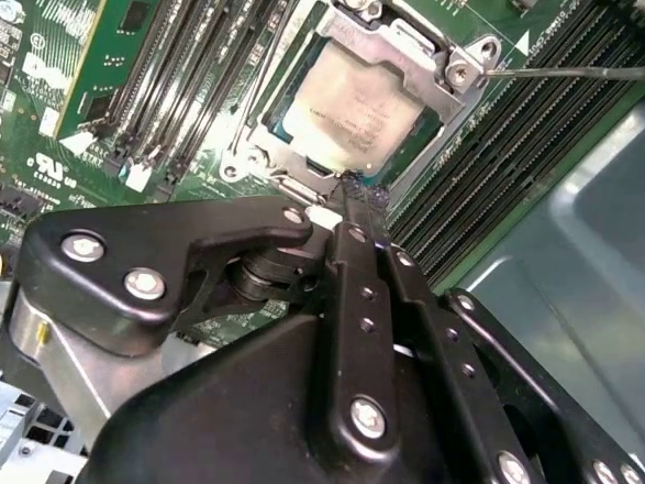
Estimate depth: the surface at (8, 262). I need it in m.
=> 0.191
In the actual world, the surface at (8, 262) is how far from the thin metal rod at (585, 73) in m?
=> 0.230
The cpu cover at (409, 43) closer than the thin metal rod at (585, 73)? Return a boolean.
=> False
Taking 0.2 metres as the threshold, is the surface at (489, 72) beyond it from the camera? Return a boolean.
=> False
How far is the surface at (351, 212) to the cpu cover at (409, 43) in m?
=> 0.060
